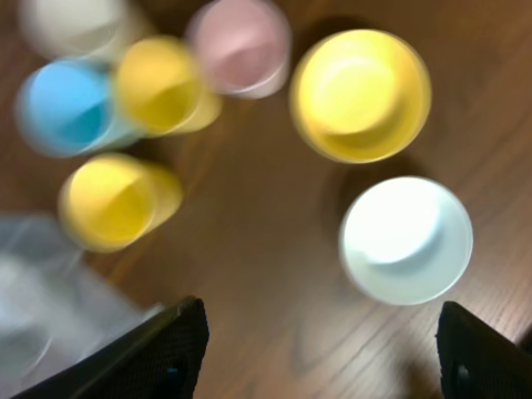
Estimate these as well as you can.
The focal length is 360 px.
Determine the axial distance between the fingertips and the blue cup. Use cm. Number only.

25.8

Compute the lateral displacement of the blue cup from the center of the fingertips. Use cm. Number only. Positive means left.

23.1

